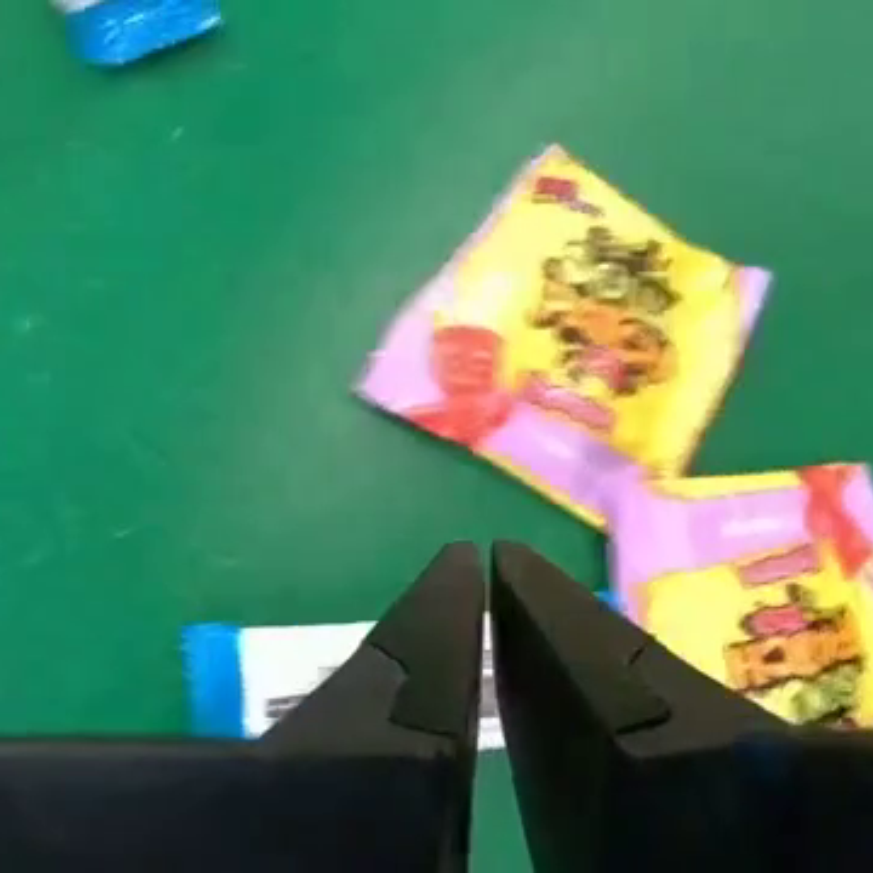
Q1. Do you know how wide the yellow packet at (556, 352) is? A rough figure will do.
A1. 0.08 m.

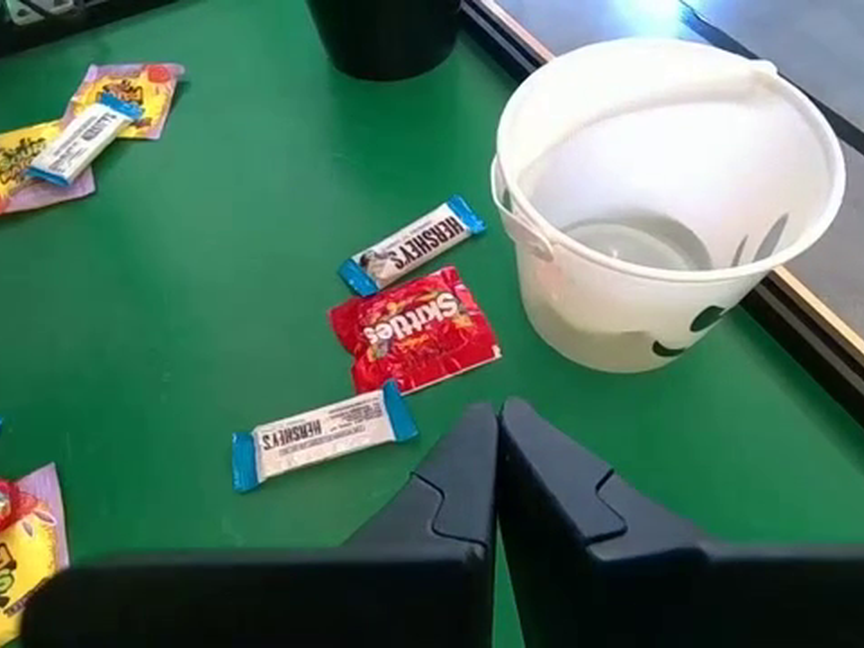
Q2. Do you know how wide the red wrapper at (416, 333) is? A rough figure will do.
A2. 0.08 m.

